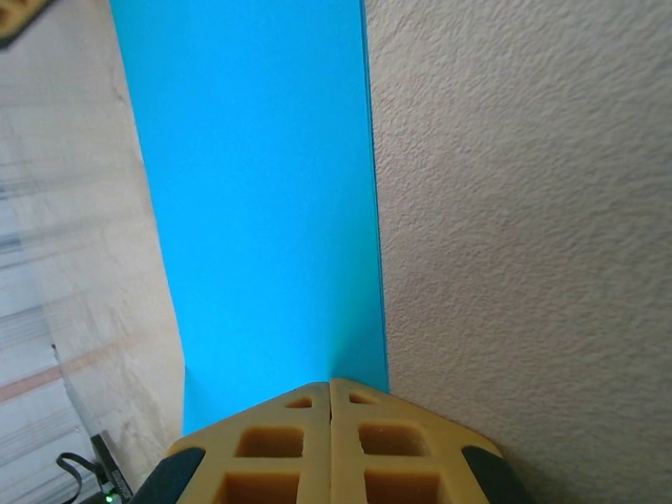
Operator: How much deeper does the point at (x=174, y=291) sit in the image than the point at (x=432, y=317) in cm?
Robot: 7.6 cm behind.
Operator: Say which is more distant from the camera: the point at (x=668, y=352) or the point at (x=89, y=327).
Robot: It's the point at (x=89, y=327).
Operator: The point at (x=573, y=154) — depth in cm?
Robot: I'd estimate 4.1 cm.
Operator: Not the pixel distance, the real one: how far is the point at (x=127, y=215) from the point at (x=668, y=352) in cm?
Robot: Somewhere around 15.7 cm.
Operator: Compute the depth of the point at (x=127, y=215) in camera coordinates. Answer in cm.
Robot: Around 15.1 cm.
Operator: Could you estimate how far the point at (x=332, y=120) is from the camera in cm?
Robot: It's 6.2 cm away.
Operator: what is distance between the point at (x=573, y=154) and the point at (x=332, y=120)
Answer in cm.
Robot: Roughly 3.4 cm.
